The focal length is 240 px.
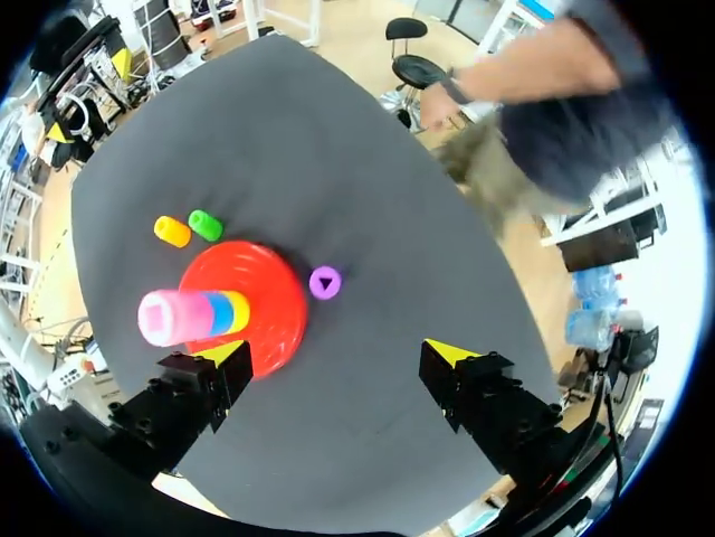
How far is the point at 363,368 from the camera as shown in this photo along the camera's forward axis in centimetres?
27.7

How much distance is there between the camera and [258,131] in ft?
1.047

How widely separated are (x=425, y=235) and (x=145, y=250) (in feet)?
1.385

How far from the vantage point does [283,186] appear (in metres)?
0.307

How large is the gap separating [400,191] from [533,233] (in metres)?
1.428

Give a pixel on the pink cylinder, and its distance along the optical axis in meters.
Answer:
(173,317), 0.115 meters

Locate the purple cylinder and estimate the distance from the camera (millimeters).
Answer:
[325, 283], 244 millimeters

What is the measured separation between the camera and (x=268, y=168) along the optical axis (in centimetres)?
30.9

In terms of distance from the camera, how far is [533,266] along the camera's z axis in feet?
3.685

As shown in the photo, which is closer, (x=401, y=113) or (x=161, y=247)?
(x=161, y=247)

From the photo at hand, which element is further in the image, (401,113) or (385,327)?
(401,113)

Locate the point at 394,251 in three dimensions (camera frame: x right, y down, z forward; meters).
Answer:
(0.067, -0.013, 0.305)

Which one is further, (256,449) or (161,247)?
(161,247)

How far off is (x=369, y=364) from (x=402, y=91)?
1.602 meters

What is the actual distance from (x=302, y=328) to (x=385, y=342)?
0.351 feet

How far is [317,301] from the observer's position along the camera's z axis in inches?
11.27

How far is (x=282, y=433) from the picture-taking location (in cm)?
24.9

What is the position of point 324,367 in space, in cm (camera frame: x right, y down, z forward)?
(-2.4, 13.3, 27.4)

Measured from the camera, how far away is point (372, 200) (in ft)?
1.029
